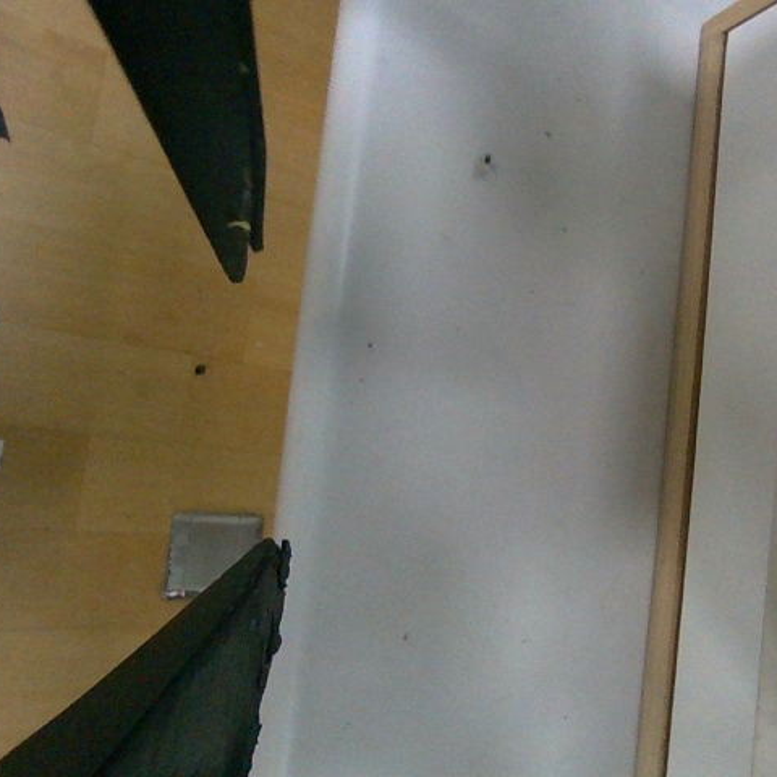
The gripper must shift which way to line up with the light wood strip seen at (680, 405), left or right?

Right, I think.

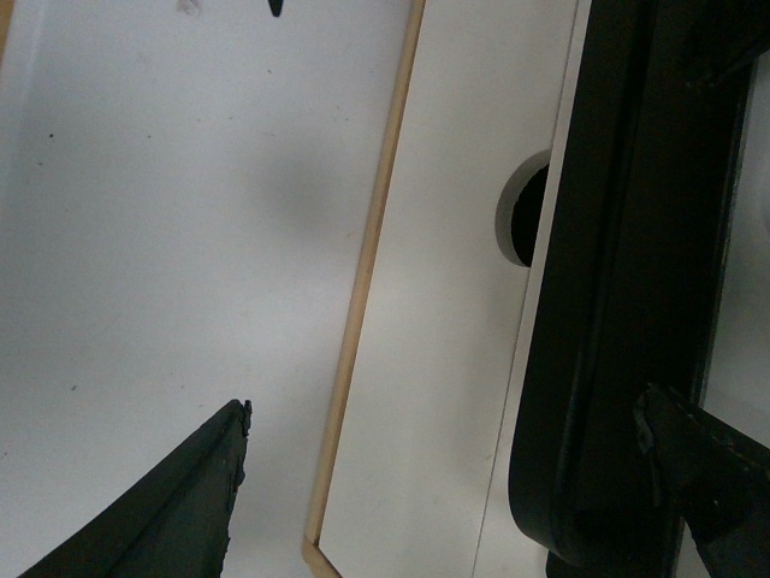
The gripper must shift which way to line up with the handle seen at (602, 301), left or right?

Right, I think.

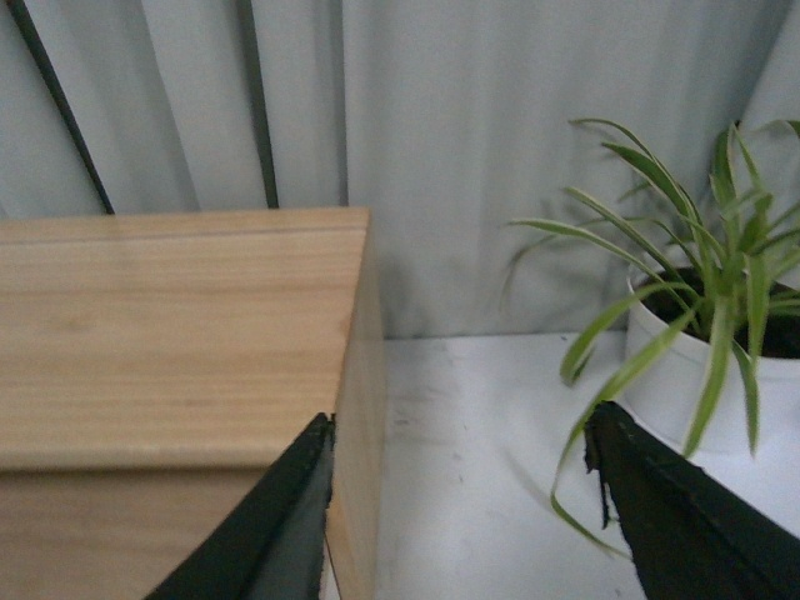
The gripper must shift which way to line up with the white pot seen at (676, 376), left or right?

Right, I think.

